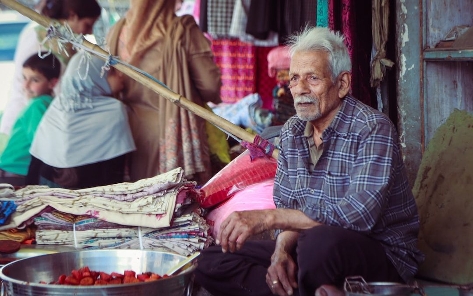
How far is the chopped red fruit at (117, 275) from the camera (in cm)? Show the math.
Endpoints: (110, 275), (124, 275)
Actual span ~ 5.1 cm
Apparent span = 124 - 110 = 14 px
Focal length ~ 580 px
Depth = focal length * actual span / apparent span = 580 * 5.1 / 14 = 211.3 cm
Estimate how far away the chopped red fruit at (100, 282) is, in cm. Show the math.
Endpoints: (94, 281), (107, 281)
Actual span ~ 4.8 cm
Apparent span = 107 - 94 = 13 px
Depth = focal length * actual span / apparent span = 580 * 4.8 / 13 = 214.2 cm
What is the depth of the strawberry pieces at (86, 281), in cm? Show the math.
Endpoints: (80, 281), (94, 281)
Actual span ~ 5.2 cm
Apparent span = 94 - 80 = 14 px
Depth = focal length * actual span / apparent span = 580 * 5.2 / 14 = 215.4 cm
